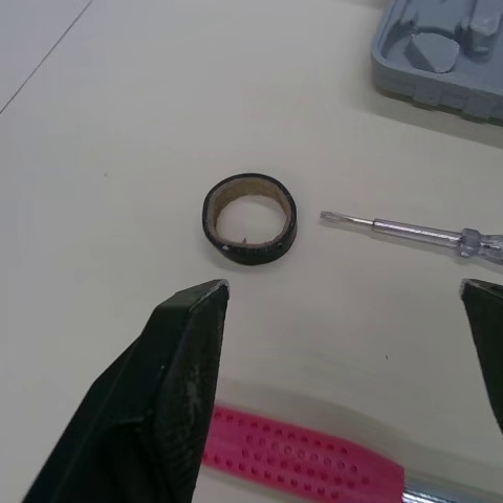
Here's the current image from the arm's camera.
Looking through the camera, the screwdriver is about 0.183 metres away.
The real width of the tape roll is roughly 0.042 metres.
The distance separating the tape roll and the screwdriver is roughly 0.100 metres.
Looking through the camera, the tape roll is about 0.176 metres away.
